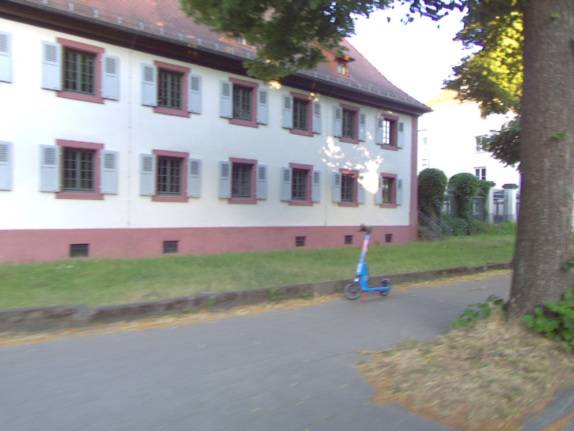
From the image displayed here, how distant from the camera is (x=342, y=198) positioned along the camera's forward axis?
21195 millimetres

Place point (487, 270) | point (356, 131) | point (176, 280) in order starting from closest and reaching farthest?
point (176, 280), point (487, 270), point (356, 131)

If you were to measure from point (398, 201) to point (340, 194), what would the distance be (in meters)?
4.43

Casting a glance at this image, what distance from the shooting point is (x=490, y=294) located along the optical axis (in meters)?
8.07

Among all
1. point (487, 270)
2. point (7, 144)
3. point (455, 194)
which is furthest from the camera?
point (455, 194)

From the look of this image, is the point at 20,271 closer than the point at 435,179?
Yes

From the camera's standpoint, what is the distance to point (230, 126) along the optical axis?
16.8m

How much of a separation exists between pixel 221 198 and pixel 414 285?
961 cm

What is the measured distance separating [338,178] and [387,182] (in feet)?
13.3

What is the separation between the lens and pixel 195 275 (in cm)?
862

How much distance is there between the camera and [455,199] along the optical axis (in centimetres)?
2801

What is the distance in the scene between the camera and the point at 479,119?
1573 inches

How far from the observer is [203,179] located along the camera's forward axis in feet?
53.0

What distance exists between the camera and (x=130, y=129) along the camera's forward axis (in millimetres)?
14415

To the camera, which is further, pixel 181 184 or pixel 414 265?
pixel 181 184

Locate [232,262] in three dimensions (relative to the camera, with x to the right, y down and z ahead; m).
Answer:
(-1.38, 1.13, 11.06)

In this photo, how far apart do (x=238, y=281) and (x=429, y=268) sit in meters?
4.42

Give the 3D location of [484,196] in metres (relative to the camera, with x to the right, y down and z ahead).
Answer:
(13.31, -1.24, 30.12)

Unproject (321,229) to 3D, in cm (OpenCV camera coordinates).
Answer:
(158, 62, 2001)

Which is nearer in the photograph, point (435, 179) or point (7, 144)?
point (7, 144)

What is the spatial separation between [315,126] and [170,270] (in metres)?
12.3

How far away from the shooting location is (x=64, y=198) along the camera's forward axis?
13184 mm

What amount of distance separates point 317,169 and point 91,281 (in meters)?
13.2
